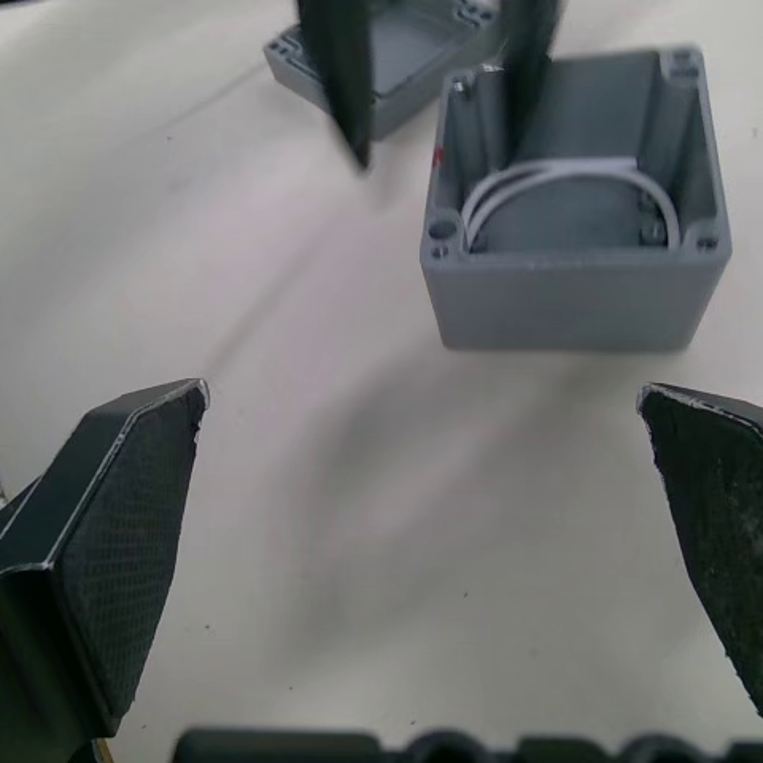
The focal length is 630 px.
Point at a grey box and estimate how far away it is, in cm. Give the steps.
Location: (566, 271)
Edges: (426, 222), (722, 195)
Apparent size = √((722 - 426)² + (222 - 195)²) = 297 px
Actual size ≈ 6.7 cm
Depth = focal length × actual size / apparent size = 630 × 6.7 / 297 = 14.2 cm
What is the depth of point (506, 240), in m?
0.19
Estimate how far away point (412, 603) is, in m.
0.15
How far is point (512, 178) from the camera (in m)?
0.20
